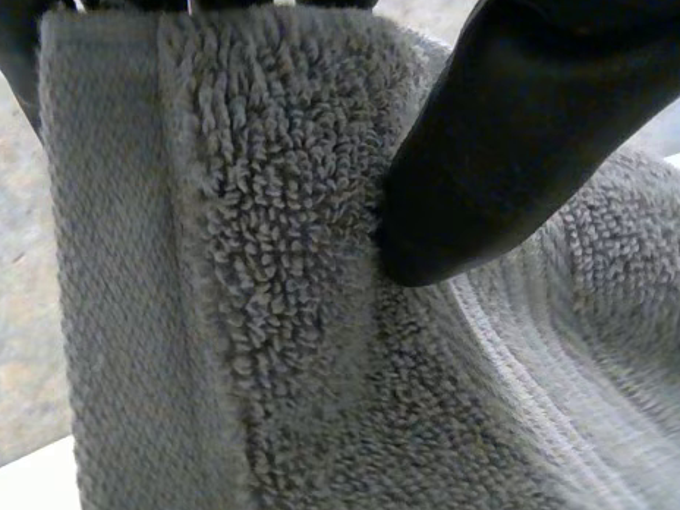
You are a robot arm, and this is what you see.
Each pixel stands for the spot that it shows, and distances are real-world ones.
Measured point to point, the spot at 0,129 and the spot at 2,112 are 1.5 cm apart.
Measured point to point, the spot at 5,321 and the spot at 50,274 are 5.5 cm apart.
The range from the camera to the spot at 50,274 is 50.0 cm.
The spot at 0,129 has a depth from the camera of 47.7 cm.
The camera is separated from the spot at 5,321 by 48.1 cm.
The distance between the lens and the spot at 2,112 is 47.8 cm.
